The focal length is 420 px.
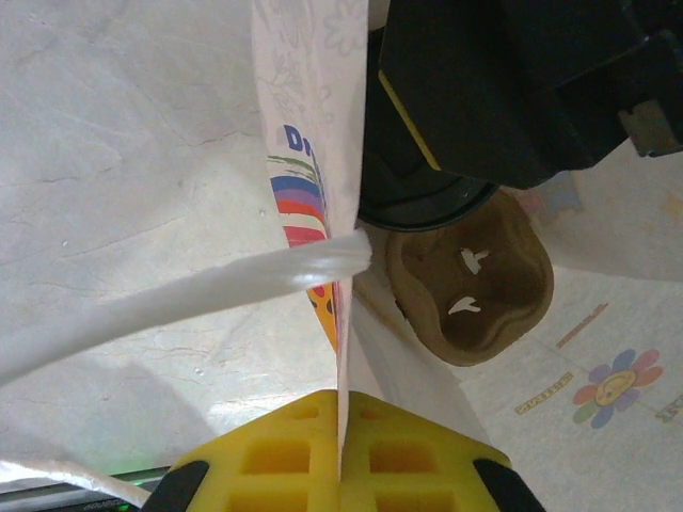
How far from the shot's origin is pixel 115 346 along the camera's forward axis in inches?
11.56

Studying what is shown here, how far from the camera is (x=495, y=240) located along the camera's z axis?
290mm

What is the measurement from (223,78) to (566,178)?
0.266 m

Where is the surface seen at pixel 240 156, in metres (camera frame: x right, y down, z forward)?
(-0.068, -0.072, 0.300)

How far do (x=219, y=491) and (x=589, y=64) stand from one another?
0.082m

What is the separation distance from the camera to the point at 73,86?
0.286 meters

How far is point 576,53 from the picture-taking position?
63 millimetres

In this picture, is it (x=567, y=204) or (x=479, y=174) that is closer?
(x=479, y=174)

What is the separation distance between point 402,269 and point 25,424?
0.283 meters

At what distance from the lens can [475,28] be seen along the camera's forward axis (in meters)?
0.089

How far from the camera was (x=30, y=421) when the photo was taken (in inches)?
11.39

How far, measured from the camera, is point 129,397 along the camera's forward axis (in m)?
0.296

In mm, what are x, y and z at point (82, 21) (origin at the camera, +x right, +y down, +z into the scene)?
(-174, -162, 285)

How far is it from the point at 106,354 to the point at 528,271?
0.967ft

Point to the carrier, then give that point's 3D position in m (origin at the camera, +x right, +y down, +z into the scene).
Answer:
[480,309], at (0.099, 0.036, 0.285)

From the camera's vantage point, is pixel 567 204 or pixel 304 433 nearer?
pixel 304 433

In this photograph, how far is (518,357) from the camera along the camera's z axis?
0.325m

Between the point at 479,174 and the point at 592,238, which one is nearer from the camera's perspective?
the point at 479,174
